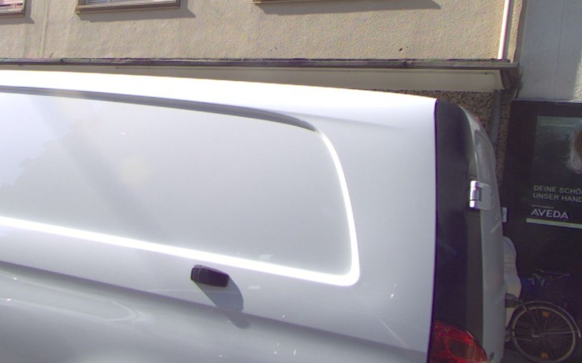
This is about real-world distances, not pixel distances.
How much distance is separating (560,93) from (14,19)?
9.47 meters

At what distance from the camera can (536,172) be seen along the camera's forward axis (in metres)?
7.10

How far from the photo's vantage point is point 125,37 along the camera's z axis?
957cm

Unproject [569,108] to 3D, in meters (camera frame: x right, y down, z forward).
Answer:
(3.06, -0.79, 6.99)

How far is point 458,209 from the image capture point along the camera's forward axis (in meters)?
1.59

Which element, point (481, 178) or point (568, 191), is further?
point (568, 191)

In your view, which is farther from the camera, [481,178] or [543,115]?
[543,115]

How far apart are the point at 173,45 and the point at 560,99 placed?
218 inches

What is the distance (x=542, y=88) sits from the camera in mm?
7141

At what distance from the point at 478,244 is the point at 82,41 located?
9765mm

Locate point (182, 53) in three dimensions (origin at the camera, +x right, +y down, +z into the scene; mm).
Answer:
(-1790, -1998, 9096)

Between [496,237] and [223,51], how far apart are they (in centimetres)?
765

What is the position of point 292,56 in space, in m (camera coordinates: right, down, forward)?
(-0.01, -1.74, 8.33)

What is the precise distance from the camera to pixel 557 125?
705cm

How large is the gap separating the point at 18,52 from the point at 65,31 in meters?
1.32

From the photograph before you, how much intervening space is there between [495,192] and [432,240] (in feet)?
0.84

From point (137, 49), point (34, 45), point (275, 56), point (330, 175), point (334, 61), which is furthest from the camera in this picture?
point (34, 45)

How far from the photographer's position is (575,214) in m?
6.84

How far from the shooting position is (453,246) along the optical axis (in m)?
1.60

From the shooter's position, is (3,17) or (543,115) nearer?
(543,115)

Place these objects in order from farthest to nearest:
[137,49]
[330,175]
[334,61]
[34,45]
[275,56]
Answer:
[34,45] → [137,49] → [275,56] → [334,61] → [330,175]

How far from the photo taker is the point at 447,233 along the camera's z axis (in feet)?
5.12

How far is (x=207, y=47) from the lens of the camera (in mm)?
8926
